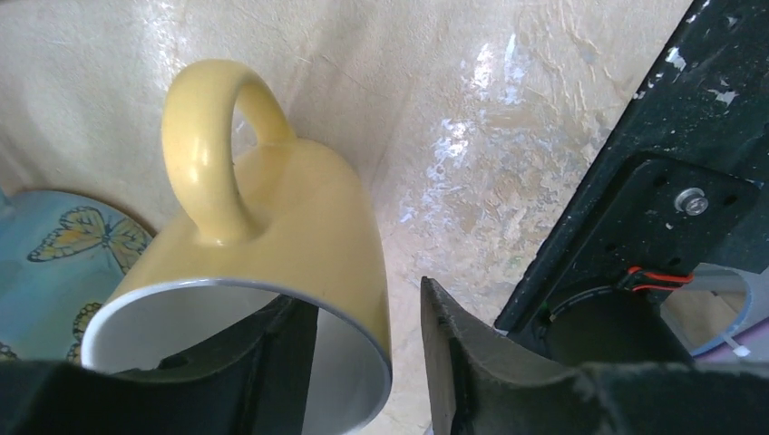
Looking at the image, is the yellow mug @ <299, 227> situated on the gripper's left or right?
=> left
